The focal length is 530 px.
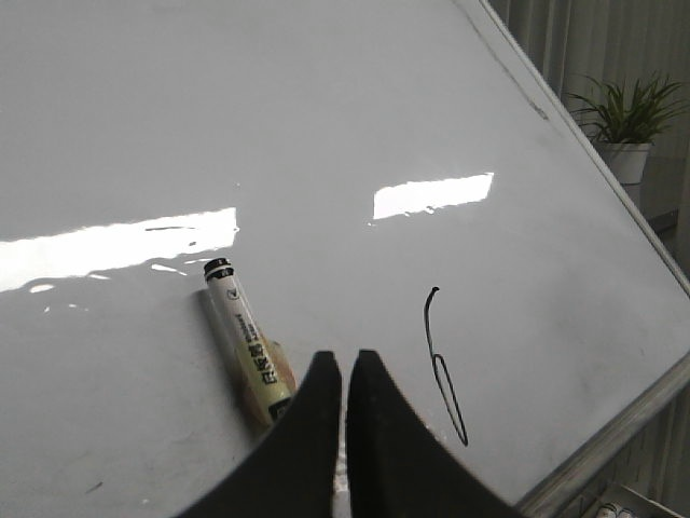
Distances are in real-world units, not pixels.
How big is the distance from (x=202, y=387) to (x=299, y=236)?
0.396 ft

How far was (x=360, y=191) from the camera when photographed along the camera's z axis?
16.10 inches

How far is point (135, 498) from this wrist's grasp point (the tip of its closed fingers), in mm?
161

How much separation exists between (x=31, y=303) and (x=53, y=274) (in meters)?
0.017

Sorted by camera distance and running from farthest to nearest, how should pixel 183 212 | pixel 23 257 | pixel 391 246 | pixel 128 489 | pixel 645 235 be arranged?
pixel 645 235, pixel 391 246, pixel 183 212, pixel 23 257, pixel 128 489

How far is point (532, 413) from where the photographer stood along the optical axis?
1.254 feet

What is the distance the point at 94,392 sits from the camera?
0.239 m

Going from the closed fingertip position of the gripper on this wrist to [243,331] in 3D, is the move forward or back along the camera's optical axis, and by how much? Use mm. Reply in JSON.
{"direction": "forward", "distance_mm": 150}

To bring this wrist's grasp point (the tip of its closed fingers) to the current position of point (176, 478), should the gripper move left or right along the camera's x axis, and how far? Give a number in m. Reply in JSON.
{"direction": "left", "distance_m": 0.075}

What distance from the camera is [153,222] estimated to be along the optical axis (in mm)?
298

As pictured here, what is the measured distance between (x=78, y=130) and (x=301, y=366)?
184 millimetres

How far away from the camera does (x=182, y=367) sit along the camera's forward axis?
0.871 feet

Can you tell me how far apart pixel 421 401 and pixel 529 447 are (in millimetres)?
92

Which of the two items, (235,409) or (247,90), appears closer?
(235,409)

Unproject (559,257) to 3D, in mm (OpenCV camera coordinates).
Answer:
(204, 19, 512)

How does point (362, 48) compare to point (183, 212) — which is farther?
point (362, 48)

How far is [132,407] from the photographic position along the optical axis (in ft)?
0.801

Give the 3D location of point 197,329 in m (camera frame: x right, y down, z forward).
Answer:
(-0.078, 0.048, 0.280)

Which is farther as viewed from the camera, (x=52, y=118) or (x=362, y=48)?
(x=362, y=48)

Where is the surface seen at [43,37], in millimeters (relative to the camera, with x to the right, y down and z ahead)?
(-181, -120, 322)

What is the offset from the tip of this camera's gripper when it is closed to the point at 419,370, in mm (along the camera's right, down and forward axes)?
(49, 54, 231)

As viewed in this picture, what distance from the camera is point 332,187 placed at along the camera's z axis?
394mm

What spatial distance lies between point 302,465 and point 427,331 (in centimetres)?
30.6

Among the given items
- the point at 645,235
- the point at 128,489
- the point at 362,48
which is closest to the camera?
the point at 128,489

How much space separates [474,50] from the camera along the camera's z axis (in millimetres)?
660

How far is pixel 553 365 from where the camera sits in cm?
42.3

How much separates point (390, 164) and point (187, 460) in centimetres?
28.2
